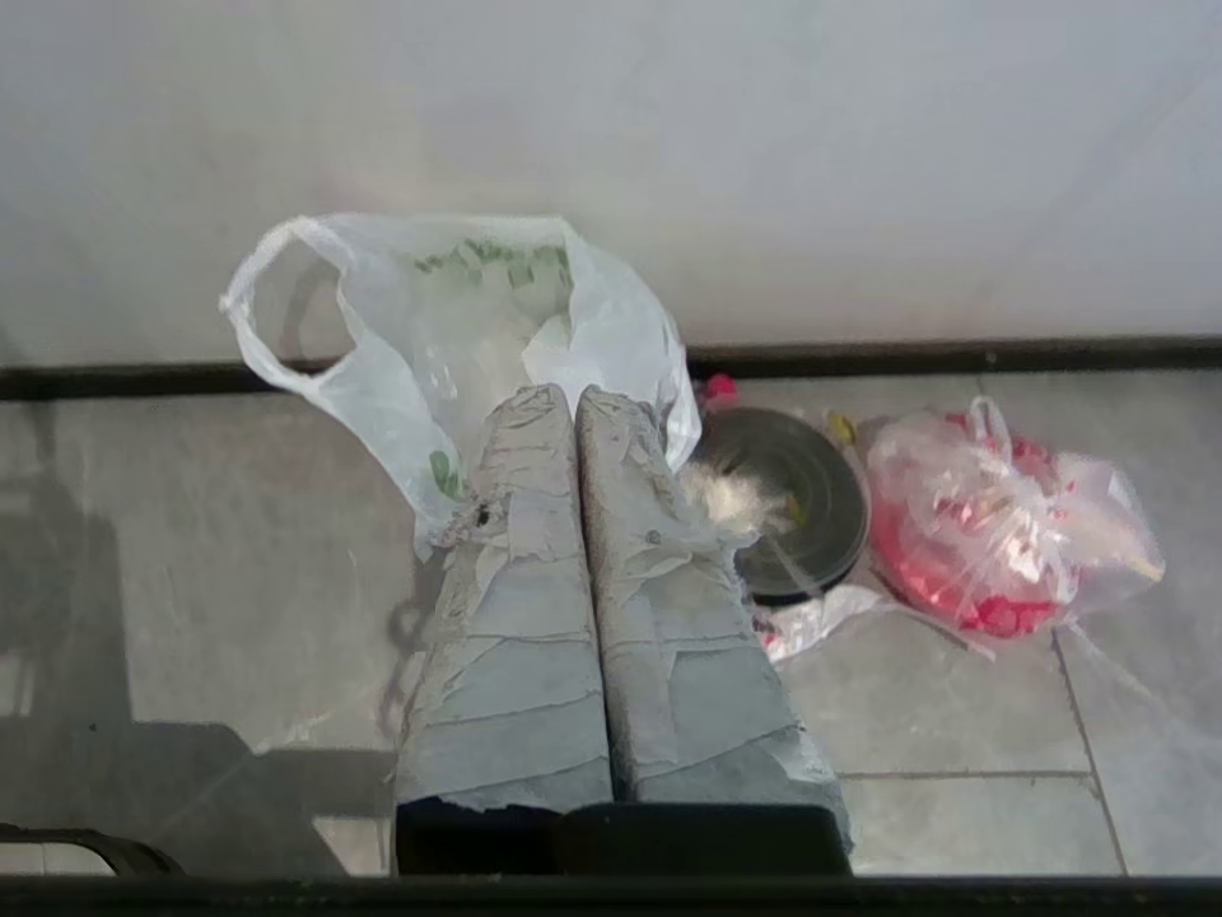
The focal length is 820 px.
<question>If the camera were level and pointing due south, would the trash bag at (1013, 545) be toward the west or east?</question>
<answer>west</answer>
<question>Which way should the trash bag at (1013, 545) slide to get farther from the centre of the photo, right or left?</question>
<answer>right</answer>
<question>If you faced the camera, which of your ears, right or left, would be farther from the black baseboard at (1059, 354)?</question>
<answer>right</answer>
